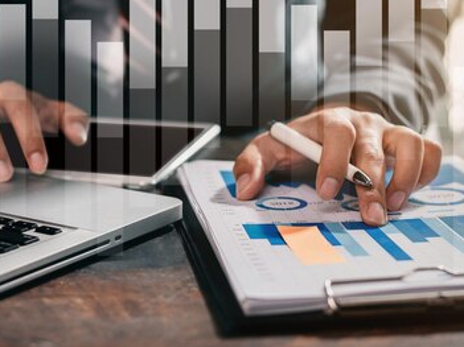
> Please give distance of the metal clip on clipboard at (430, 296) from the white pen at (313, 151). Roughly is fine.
8 in
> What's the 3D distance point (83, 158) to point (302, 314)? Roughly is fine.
14 in
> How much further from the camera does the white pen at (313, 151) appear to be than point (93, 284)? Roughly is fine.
5 in
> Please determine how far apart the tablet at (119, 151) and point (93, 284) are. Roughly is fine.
10 in
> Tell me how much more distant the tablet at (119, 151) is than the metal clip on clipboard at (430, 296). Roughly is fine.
12 in
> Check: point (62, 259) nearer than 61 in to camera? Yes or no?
yes
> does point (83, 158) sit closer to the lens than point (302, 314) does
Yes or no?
no
